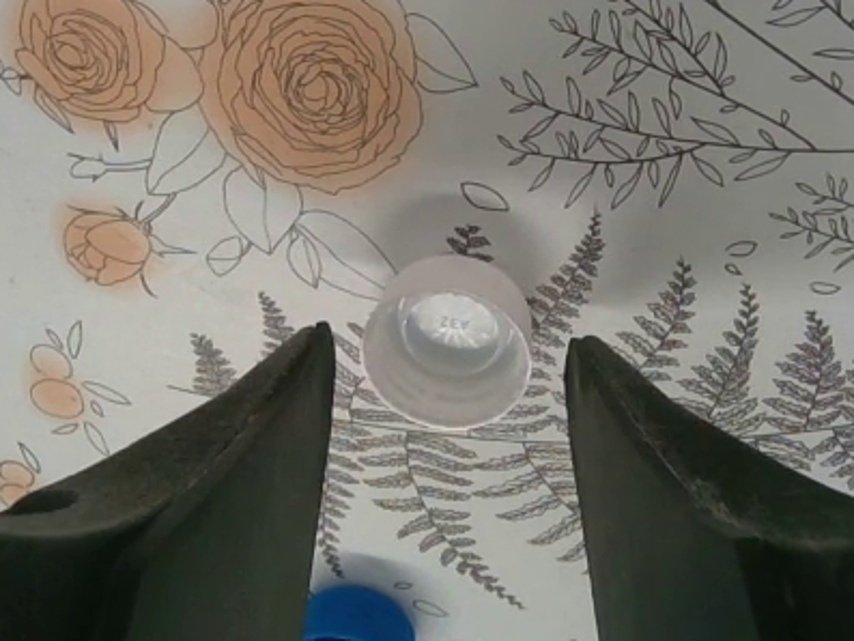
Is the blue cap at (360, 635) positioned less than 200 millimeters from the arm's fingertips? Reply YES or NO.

YES

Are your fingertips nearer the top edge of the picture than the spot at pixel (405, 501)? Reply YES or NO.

YES.

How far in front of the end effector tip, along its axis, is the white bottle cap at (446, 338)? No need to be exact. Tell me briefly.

Looks like 5 millimeters.

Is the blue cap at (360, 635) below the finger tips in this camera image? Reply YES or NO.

YES.

